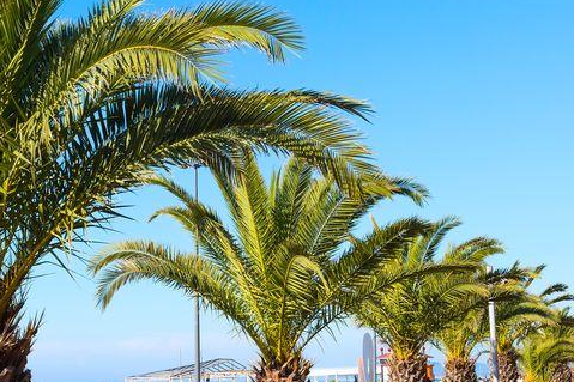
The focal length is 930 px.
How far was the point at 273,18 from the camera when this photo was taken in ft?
29.9

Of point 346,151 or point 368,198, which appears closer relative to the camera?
point 346,151

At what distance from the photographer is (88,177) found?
932cm

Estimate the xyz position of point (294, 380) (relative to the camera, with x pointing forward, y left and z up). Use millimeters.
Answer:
(16017, -128, -3297)

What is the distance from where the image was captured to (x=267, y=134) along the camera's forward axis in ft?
32.5

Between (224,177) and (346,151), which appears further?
(224,177)

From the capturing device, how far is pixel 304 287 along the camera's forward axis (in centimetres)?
1565

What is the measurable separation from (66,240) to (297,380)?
7.94 m

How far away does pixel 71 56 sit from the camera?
8996mm

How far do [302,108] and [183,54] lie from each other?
1.80 metres

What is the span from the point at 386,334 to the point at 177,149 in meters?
16.1

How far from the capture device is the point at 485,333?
1256 inches

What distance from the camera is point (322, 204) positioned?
16.2m

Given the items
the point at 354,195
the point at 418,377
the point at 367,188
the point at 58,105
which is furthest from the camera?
the point at 418,377

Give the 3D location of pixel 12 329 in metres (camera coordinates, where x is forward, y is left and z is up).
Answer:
(8.63, 2.61, -1.32)

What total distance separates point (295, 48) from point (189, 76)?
1148mm

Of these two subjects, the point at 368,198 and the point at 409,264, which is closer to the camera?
the point at 368,198

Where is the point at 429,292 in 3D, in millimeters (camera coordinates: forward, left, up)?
(24224, -3693, -2652)

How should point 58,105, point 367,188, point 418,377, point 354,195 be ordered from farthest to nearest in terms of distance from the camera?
1. point 418,377
2. point 367,188
3. point 354,195
4. point 58,105

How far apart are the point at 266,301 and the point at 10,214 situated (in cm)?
763

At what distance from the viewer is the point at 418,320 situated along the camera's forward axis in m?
24.4

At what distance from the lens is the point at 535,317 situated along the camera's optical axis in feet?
112

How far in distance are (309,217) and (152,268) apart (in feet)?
9.56
